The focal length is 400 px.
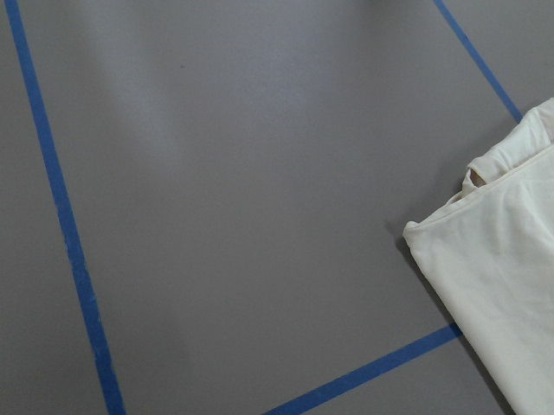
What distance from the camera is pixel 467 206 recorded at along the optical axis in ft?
1.09

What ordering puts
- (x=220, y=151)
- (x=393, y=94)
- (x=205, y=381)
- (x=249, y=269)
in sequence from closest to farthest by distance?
(x=205, y=381) < (x=249, y=269) < (x=220, y=151) < (x=393, y=94)

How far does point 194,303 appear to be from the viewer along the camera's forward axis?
27.9cm

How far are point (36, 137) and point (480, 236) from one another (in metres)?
0.36

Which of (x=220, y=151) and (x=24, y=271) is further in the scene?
(x=220, y=151)

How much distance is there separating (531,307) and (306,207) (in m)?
0.19

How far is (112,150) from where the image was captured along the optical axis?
31.3 centimetres

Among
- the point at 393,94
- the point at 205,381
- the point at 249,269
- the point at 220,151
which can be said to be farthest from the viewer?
the point at 393,94

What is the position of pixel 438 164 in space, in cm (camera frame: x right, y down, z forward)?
(13.8, -3.9, 34.5)

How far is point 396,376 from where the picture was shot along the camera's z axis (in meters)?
0.28

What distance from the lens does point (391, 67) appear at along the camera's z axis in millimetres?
379

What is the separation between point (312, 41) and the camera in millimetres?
379

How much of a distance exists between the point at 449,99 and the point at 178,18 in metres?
0.26

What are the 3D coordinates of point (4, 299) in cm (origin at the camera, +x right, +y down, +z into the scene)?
(-18.1, 5.9, 26.5)

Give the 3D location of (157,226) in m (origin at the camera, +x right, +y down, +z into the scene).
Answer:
(-0.088, 0.012, 0.296)

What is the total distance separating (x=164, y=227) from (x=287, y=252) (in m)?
0.09

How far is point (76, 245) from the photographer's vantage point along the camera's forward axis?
0.28 meters

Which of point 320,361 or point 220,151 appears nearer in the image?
point 320,361

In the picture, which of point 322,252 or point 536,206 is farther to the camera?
point 536,206

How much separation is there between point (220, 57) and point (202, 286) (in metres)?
0.20

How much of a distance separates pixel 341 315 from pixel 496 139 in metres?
0.22

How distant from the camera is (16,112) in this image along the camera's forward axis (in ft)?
1.03

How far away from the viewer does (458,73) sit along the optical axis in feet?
1.27
